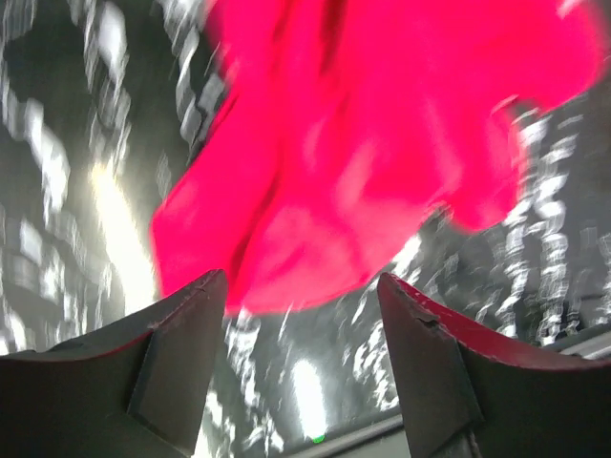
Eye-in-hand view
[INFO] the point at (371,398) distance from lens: 37.6 centimetres
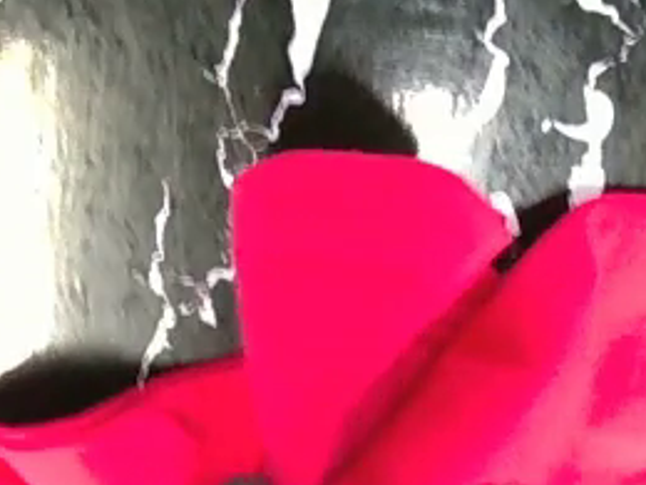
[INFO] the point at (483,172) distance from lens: 22.4 centimetres
